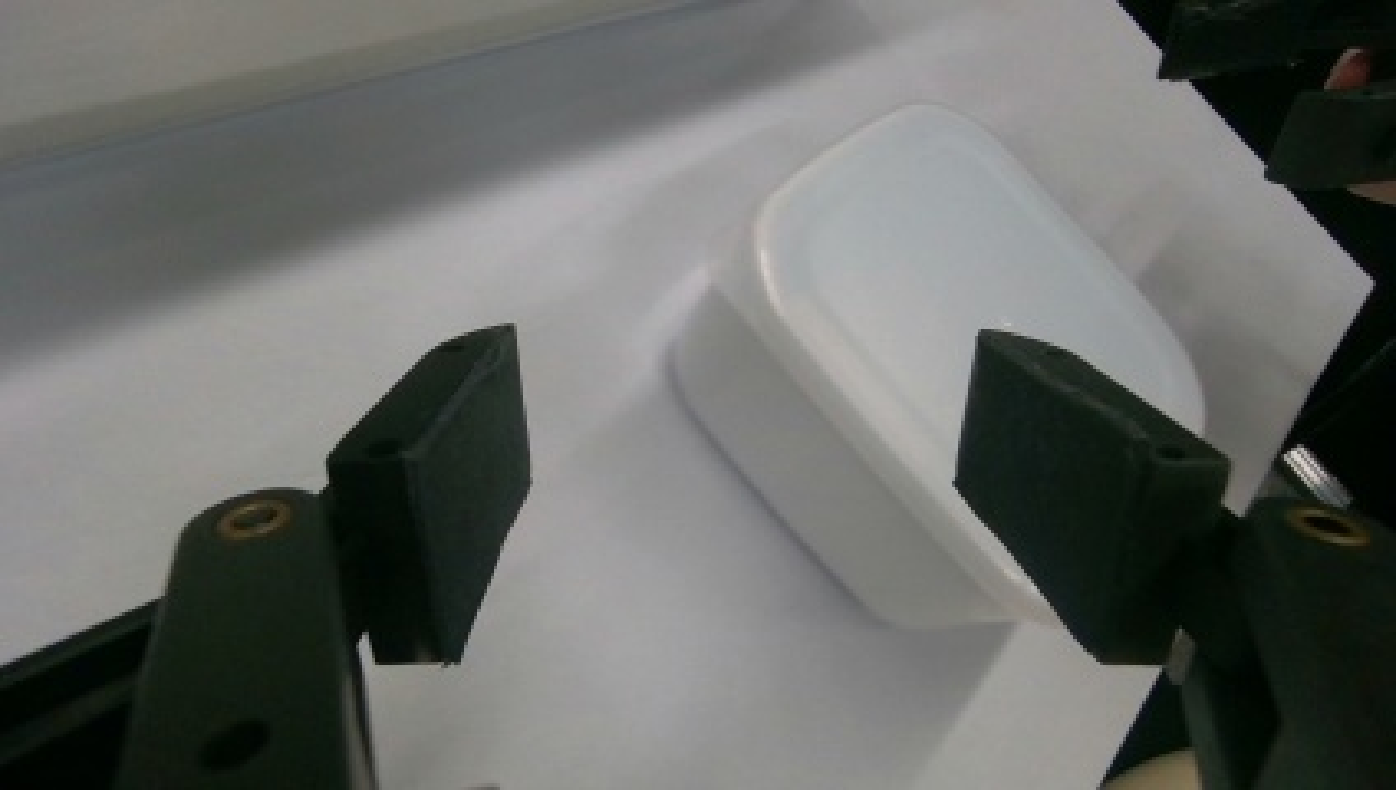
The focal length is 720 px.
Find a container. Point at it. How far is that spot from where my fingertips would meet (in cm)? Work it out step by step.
Where the fingertips would meet: at (729, 364), depth ≈ 10.8 cm
Container: at (969, 311), depth ≈ 17.6 cm
Forward = object depth - fingertip depth = 17.6 - 10.8 = 6.8 cm
Right of the fingertips ≈ 6.2 cm
Down from the fingertips ≈ -1.6 cm
Straight-line distance = √(forward² + right² + down²) = √(6.8² + 6.2² + (-1.6)²) = 9.3 cm
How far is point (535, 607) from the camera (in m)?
0.169
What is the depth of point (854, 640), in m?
0.202
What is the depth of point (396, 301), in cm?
18.4
